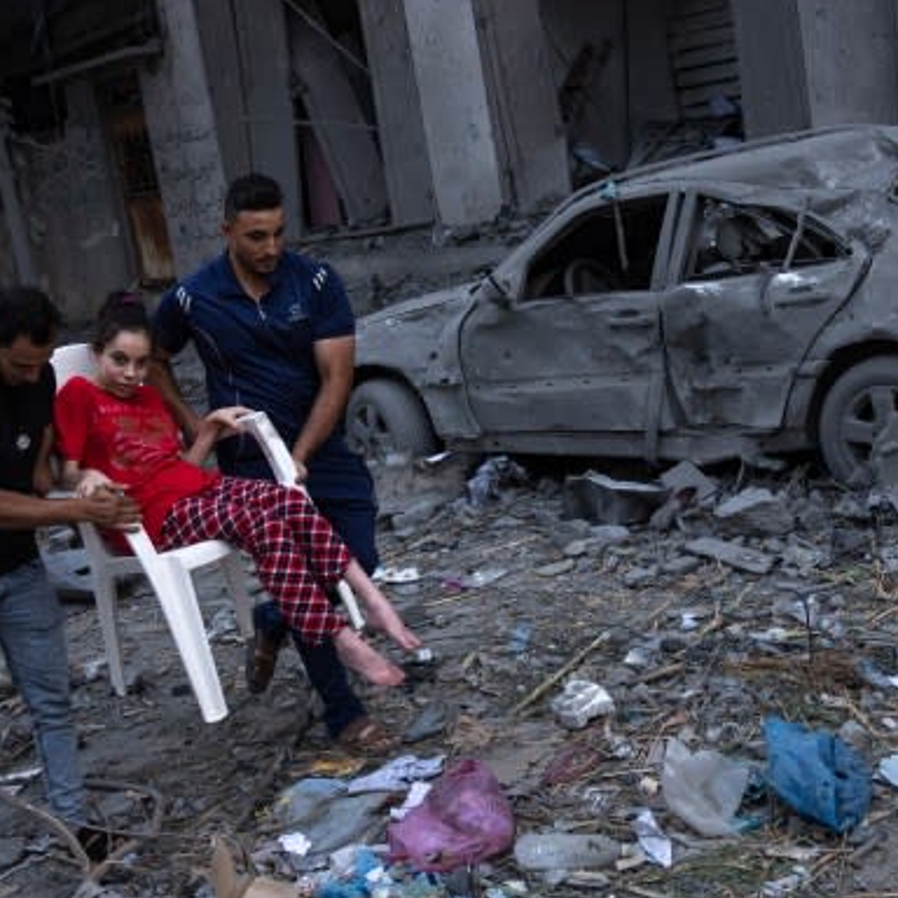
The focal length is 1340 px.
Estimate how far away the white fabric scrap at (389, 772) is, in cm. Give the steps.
Edge pixels: (350, 794), (441, 754)
Actual span ≈ 30.5 cm
Span in pixels = √((441 - 350)² + (794 - 754)²) = 99 px
Distance from the camera = focal length · actual span / span in pixels = 1340 · 30.5 / 99 = 412.8 cm
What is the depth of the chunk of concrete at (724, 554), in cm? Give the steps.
Edge pixels: (690, 539), (772, 570)
Actual span ≈ 36.2 cm
Span in pixels = √((772 - 690)² + (570 - 539)²) = 88 px
Distance from the camera = focal length · actual span / span in pixels = 1340 · 36.2 / 88 = 551.2 cm
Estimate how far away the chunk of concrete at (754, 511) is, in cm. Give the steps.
Edge pixels: (713, 509), (795, 519)
Actual span ≈ 36.5 cm
Span in pixels = √((795 - 713)² + (519 - 509)²) = 83 px
Distance from the camera = focal length · actual span / span in pixels = 1340 · 36.5 / 83 = 589.3 cm
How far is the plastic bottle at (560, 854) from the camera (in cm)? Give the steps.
Edge pixels: (512, 848), (622, 854)
Actual span ≈ 29.2 cm
Span in pixels = √((622 - 512)² + (854 - 848)²) = 110 px
Distance from the camera = focal length · actual span / span in pixels = 1340 · 29.2 / 110 = 355.7 cm
